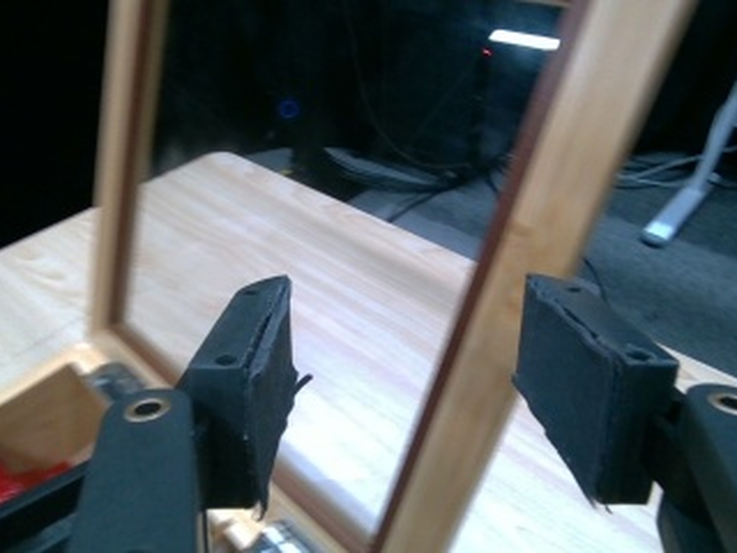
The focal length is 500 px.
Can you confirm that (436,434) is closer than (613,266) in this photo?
Yes

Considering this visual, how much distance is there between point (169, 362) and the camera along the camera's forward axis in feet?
0.826

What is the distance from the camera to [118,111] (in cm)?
23.3

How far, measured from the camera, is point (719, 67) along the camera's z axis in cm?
163.2

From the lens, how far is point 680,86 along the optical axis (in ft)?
5.677

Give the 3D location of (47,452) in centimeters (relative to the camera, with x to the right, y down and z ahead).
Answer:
(-18.5, 10.1, 28.4)

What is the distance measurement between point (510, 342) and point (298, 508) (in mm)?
117

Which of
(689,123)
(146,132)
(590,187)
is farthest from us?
(689,123)

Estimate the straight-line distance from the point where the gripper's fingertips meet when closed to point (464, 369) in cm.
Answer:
4.2

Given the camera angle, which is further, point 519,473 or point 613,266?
point 613,266

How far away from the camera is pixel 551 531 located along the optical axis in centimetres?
27.1

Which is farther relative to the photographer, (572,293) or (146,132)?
(146,132)

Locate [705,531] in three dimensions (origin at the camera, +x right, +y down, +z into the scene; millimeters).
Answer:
(41, 31, 61)

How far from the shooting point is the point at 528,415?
1.072ft

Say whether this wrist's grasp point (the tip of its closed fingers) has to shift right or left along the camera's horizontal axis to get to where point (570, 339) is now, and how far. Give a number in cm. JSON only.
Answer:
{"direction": "right", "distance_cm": 2.5}

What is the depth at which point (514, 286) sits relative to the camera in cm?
13.2

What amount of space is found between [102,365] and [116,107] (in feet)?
0.445

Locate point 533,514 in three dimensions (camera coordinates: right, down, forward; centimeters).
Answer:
(9.2, 13.3, 27.9)

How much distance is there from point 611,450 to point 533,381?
2.4 centimetres

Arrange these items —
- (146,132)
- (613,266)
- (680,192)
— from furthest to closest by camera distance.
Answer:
1. (680,192)
2. (613,266)
3. (146,132)

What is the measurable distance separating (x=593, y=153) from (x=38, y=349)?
1.346 ft

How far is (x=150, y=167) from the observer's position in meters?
0.243

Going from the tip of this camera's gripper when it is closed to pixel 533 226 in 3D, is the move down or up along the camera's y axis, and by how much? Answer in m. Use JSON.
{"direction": "up", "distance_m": 0.019}

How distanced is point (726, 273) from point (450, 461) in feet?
5.220

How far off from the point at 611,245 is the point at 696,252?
0.783 ft

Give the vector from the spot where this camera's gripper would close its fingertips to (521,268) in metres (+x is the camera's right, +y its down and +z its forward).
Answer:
(0.032, -0.009, 0.018)

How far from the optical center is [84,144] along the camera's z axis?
1239 millimetres
